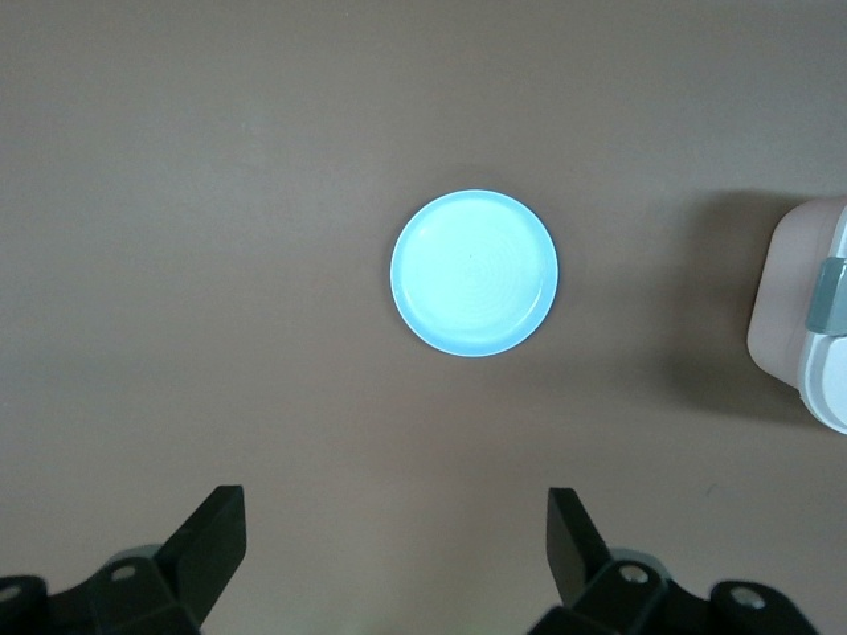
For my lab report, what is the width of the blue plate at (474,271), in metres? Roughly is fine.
0.19m

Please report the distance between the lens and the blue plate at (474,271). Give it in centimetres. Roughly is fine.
59cm

